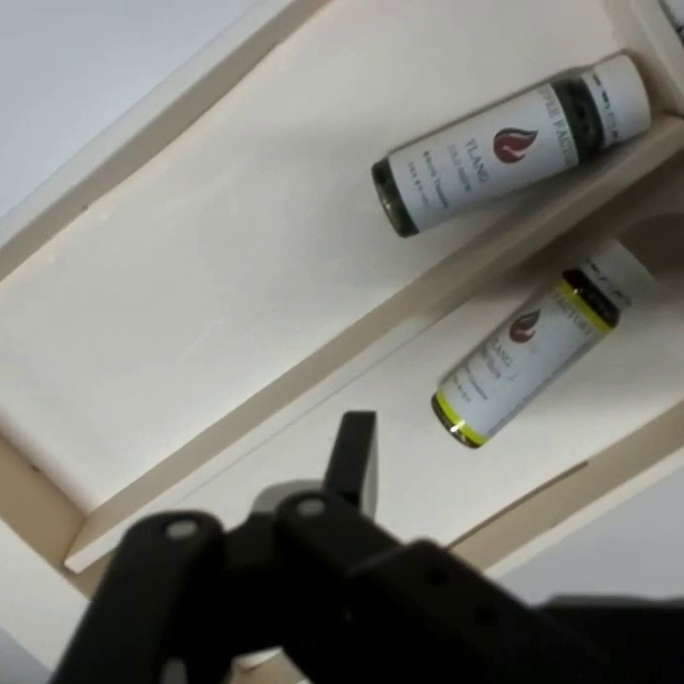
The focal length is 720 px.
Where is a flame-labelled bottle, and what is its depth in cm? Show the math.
Position in the image: (548, 129)
Edges: (380, 200), (644, 89)
Size in pixels = √((644 − 380)² + (200 − 89)²) = 286 px
True size ≈ 7.7 cm
Depth = focal length × true size / size in pixels = 720 × 7.7 / 286 = 19.4 cm
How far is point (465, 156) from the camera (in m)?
0.196
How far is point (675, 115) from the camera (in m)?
0.201
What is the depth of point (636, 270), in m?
0.212
